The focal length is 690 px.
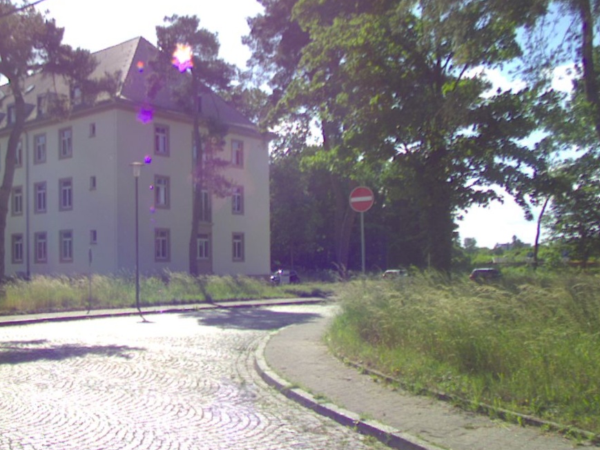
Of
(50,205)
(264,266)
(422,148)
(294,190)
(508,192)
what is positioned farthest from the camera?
(294,190)

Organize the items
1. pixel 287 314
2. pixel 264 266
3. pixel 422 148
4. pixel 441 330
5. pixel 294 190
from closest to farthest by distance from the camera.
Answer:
pixel 441 330 < pixel 422 148 < pixel 287 314 < pixel 264 266 < pixel 294 190

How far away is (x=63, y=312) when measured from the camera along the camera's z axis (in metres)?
22.8

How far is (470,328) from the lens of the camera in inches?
351

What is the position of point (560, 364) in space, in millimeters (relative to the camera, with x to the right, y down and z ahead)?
(2657, 1435, 7921)

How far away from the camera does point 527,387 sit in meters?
7.72

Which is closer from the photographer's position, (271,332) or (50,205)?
(271,332)

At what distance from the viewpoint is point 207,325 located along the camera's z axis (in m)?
19.9

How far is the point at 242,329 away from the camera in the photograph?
61.9 ft

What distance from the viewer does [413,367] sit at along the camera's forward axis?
933 cm

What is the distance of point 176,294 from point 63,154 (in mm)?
22679

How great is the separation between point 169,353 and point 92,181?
3316 cm

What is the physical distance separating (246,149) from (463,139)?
36.0m

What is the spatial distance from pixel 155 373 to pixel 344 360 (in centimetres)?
303

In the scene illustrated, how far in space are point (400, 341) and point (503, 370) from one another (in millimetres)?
2331

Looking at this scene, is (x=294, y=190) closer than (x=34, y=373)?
No

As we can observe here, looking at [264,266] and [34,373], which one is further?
[264,266]

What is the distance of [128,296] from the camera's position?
26.3 metres

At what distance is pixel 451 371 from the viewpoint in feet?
28.5

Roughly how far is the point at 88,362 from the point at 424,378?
224 inches

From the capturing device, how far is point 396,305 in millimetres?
12081

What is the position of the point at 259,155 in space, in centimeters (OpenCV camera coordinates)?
(-332, -540, 5597)

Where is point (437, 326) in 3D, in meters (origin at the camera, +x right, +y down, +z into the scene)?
(1.78, 1.33, 9.76)
